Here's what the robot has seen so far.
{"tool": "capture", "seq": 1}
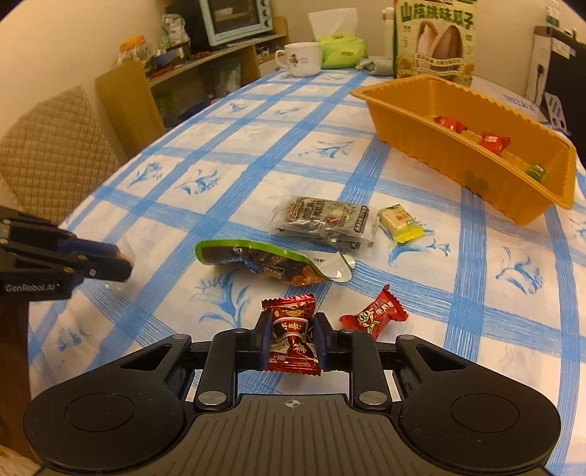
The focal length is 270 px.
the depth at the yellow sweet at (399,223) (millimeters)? 213 mm.
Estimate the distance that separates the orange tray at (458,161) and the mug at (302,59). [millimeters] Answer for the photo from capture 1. 478 mm.
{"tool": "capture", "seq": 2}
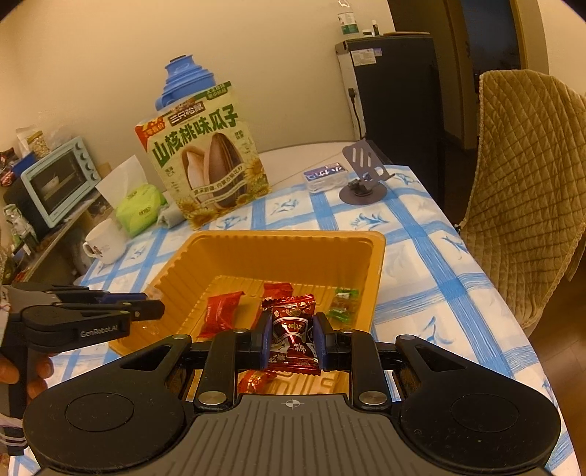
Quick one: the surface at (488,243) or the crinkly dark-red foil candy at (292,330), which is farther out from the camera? The surface at (488,243).
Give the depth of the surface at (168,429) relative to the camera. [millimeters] 43 mm.
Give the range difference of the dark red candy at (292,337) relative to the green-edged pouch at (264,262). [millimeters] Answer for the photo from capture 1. -62 mm.
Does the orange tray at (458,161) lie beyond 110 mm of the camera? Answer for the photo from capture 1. Yes.
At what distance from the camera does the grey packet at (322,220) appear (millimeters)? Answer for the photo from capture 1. 212 mm.
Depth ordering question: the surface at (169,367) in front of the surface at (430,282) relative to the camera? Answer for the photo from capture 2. Yes.
